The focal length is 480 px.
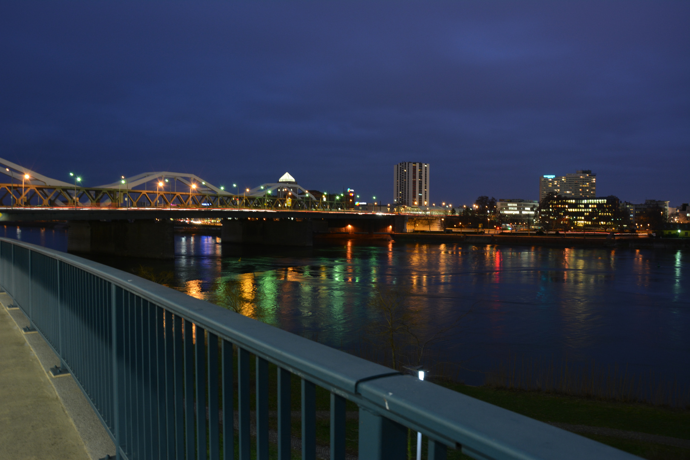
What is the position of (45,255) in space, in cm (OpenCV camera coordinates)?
(-428, 36, 690)

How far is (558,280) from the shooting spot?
43.6 m

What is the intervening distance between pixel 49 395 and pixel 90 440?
4.95 feet

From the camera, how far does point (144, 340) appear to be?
141 inches

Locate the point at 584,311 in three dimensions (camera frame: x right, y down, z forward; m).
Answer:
(14.54, 4.95, 29.27)

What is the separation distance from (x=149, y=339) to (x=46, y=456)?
1.88 m

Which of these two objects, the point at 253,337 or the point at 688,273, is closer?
the point at 253,337

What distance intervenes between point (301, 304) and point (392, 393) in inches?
1159

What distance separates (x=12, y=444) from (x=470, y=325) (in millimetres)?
22484

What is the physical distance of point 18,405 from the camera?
5.18 meters

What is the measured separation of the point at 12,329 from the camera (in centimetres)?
841

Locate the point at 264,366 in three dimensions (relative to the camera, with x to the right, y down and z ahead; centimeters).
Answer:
(-35, 60, 212)

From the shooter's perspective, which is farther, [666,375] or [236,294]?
[236,294]

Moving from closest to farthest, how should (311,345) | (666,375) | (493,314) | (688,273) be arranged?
(311,345)
(666,375)
(493,314)
(688,273)

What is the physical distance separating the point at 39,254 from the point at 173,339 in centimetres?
559

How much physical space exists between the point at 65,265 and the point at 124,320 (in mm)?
2685

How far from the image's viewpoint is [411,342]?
64.4 feet

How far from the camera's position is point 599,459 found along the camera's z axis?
1143mm

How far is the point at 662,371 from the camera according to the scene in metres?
17.2

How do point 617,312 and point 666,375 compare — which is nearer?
point 666,375

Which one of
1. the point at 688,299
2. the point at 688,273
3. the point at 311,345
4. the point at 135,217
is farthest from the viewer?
the point at 135,217

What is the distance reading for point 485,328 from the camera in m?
23.7

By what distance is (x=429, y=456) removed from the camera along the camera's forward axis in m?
1.40
